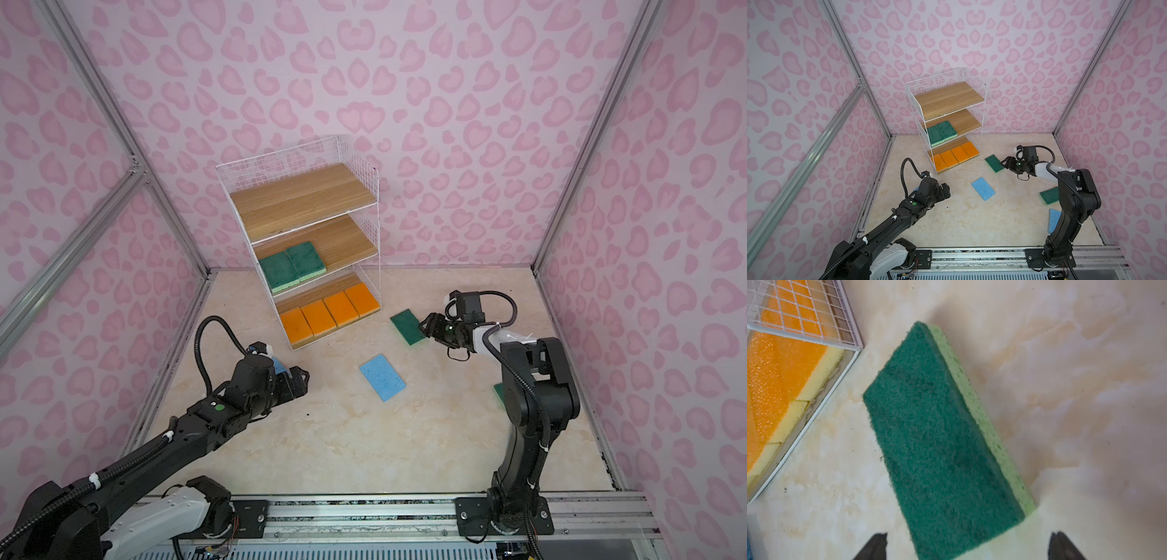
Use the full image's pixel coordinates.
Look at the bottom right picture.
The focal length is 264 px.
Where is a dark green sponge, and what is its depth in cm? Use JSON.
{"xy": [941, 446], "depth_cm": 14.0}
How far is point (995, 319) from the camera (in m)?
0.148
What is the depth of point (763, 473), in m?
0.315
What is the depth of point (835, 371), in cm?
22.8
